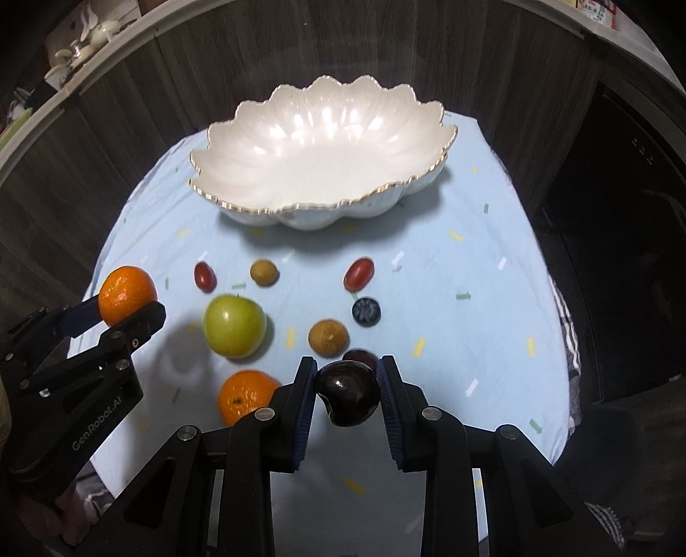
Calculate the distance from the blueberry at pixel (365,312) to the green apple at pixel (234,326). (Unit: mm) 94 millimetres.
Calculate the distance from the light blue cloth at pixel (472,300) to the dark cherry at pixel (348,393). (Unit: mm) 144 millimetres.
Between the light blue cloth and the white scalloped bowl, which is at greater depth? The white scalloped bowl.
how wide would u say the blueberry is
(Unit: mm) 22 millimetres.
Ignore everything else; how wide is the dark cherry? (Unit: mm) 25 millimetres.
